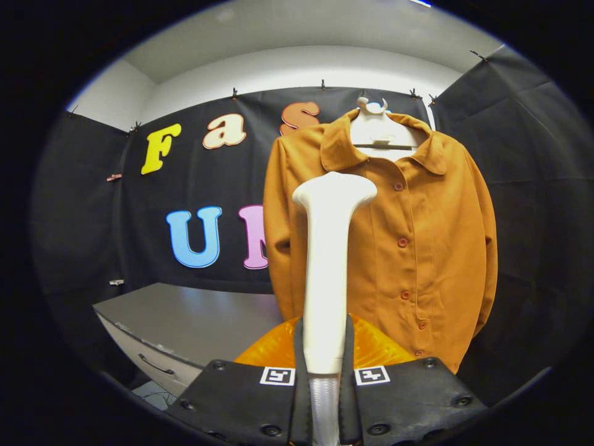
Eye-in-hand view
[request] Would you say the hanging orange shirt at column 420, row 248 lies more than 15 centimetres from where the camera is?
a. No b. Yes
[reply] b
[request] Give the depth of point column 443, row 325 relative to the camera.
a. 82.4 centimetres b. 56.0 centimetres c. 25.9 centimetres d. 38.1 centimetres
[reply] c
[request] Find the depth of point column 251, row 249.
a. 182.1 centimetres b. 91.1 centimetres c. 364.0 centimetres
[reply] b
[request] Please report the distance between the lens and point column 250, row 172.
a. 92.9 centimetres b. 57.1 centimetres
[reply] a
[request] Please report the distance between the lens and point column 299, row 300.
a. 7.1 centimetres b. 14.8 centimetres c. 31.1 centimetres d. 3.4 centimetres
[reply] c
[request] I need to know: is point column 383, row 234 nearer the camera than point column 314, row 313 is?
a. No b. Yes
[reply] a
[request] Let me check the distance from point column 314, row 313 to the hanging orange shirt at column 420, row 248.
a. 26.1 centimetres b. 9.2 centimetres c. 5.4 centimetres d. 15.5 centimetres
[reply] a
